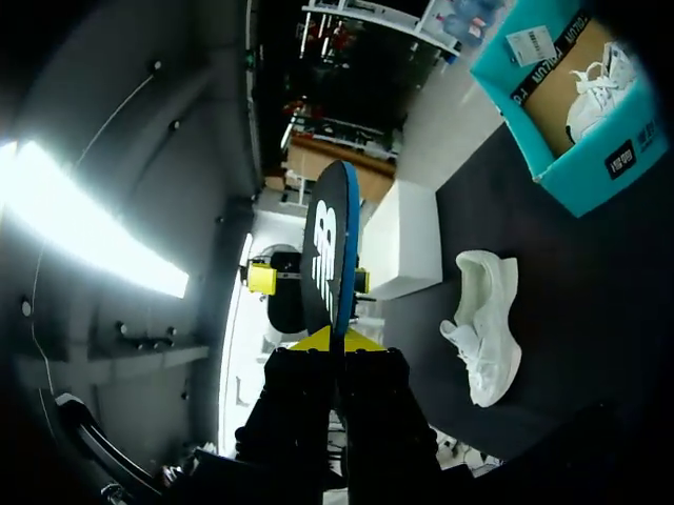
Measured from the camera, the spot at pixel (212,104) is 2.69 m away.
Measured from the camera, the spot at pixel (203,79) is 2.19 m away.
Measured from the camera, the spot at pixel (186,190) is 3.09 m away.
